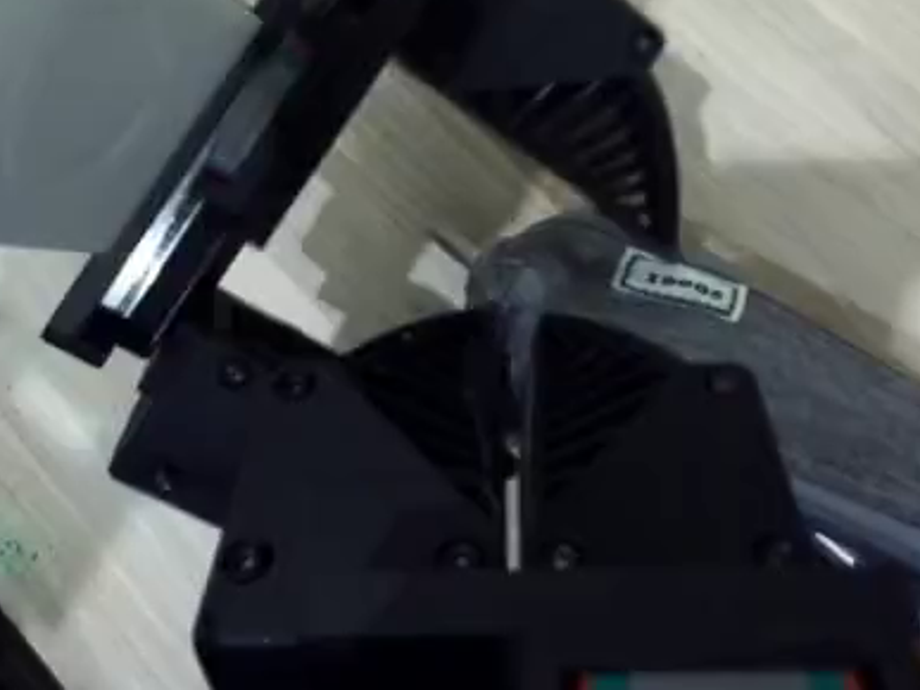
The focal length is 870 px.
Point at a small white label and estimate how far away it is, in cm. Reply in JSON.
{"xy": [683, 281], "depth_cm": 24.6}
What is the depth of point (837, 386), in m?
0.228
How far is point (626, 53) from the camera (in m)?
0.197
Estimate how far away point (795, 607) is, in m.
0.098
